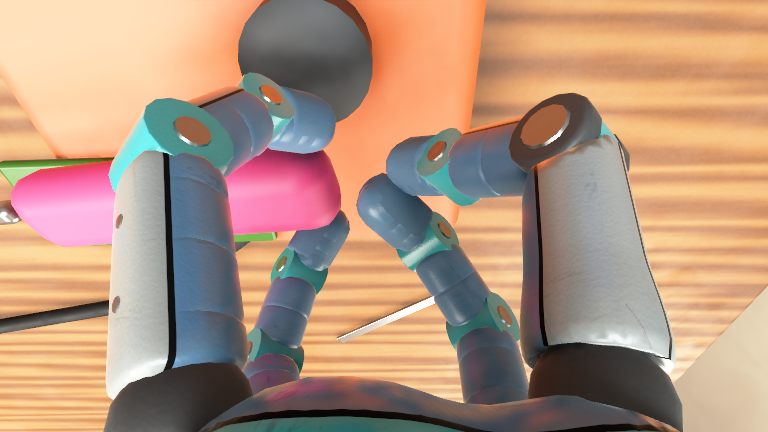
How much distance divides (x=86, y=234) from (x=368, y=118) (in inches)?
4.72

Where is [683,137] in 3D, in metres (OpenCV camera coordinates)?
(0.196, -0.051, 0.265)

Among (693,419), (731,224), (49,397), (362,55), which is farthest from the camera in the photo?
(693,419)

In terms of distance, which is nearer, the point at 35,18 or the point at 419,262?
the point at 419,262

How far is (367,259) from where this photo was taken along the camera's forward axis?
1.112 ft

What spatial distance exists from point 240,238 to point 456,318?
0.164 m

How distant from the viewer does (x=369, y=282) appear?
1.178 feet

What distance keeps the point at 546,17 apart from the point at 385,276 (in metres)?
0.227

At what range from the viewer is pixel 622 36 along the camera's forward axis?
0.222 metres

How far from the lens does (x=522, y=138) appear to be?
0.071 meters

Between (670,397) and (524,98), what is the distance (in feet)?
0.750

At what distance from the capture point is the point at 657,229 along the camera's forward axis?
0.321 meters

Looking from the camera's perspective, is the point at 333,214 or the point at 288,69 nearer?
the point at 333,214

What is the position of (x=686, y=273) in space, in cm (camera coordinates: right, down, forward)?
(26.7, 5.1, 35.7)

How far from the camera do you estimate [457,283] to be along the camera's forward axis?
0.110 metres

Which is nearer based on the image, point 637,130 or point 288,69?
point 288,69

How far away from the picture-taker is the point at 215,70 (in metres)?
0.175

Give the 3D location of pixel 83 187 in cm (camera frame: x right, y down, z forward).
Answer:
(-9.1, -0.9, 12.3)

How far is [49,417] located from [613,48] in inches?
29.26

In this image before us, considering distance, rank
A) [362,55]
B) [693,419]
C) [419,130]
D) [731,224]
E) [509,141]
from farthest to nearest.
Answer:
[693,419], [731,224], [419,130], [362,55], [509,141]

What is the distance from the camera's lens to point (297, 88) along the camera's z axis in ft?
0.526

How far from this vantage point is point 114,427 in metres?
0.042

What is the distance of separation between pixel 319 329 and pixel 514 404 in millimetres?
384
